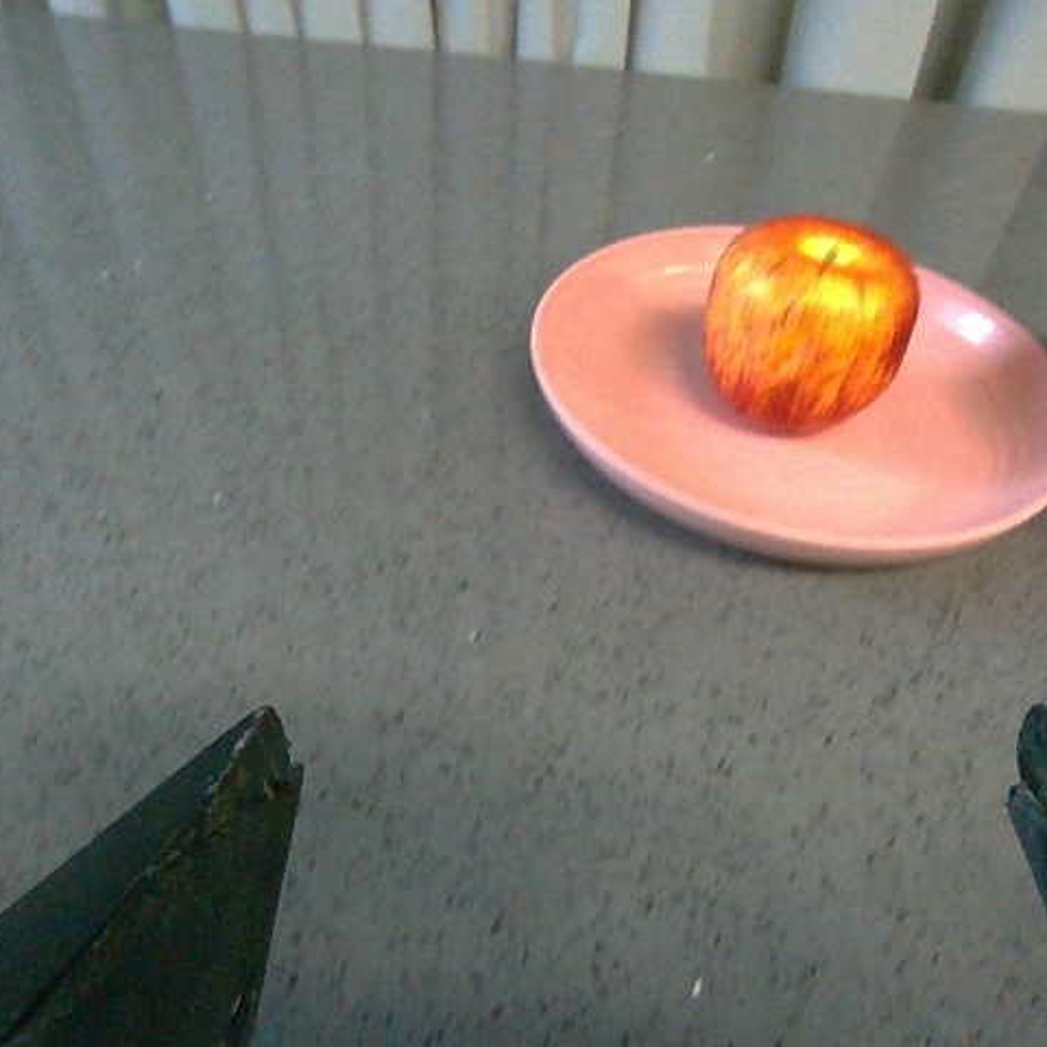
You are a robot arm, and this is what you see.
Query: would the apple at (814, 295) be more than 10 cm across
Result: Nope.
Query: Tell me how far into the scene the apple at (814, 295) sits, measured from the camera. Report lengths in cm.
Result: 26.9 cm.
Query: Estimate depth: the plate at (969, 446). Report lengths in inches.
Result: 12.5 in.
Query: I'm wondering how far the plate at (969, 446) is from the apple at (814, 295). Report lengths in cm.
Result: 9.5 cm.
